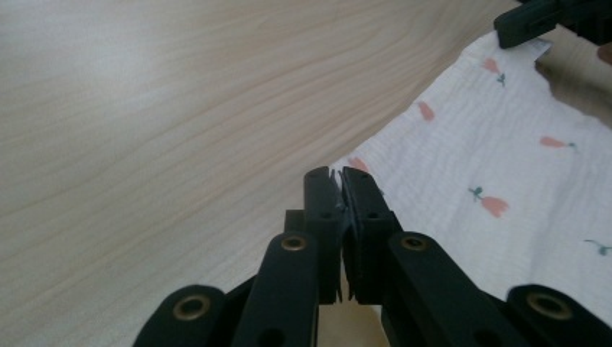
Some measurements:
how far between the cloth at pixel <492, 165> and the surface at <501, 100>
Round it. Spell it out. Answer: Seven centimetres
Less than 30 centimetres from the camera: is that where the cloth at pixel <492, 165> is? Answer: Yes
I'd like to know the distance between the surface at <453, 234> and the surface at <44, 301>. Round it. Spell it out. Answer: Eighteen centimetres
